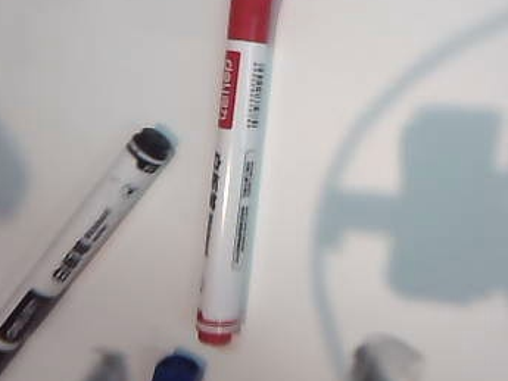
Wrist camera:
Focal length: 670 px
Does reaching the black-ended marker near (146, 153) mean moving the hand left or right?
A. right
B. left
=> B
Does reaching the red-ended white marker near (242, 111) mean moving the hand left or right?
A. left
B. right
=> A
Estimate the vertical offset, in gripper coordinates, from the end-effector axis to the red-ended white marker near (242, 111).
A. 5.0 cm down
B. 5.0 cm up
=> A
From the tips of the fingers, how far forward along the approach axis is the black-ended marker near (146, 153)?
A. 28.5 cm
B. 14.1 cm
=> B
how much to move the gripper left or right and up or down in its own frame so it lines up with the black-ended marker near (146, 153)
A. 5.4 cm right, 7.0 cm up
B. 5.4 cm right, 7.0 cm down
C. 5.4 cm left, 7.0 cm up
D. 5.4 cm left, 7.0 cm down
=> D
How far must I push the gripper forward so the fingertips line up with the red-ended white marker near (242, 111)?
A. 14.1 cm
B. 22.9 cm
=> A
